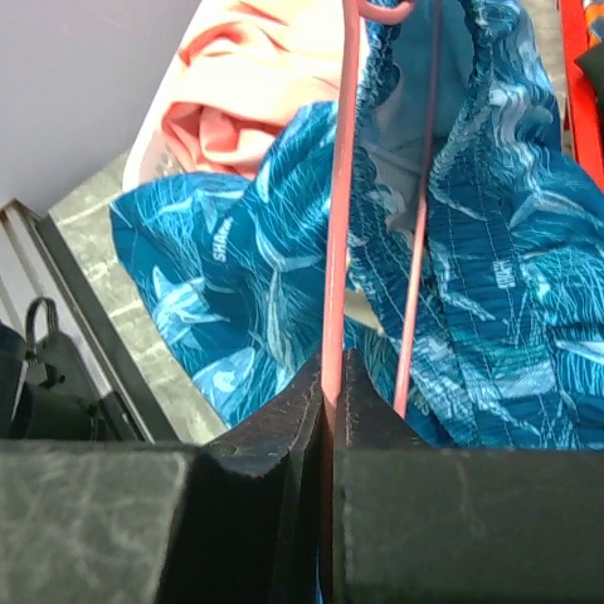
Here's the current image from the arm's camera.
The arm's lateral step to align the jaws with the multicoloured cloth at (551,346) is 3.6in right.
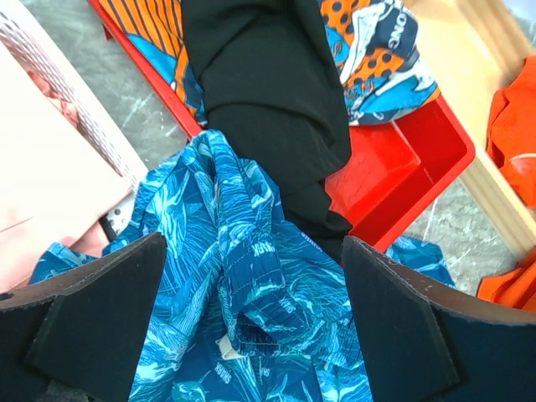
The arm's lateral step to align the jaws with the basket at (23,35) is 8.1in left.
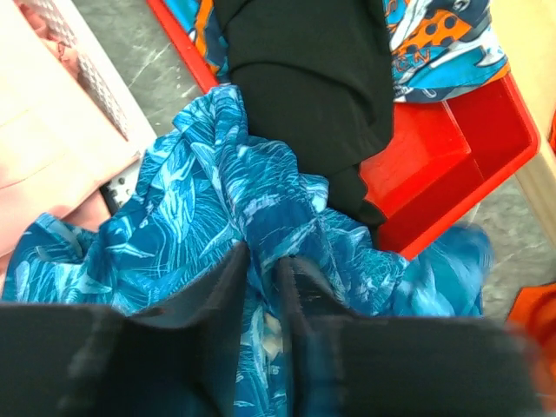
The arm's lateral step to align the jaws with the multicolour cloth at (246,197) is 0.4in left.
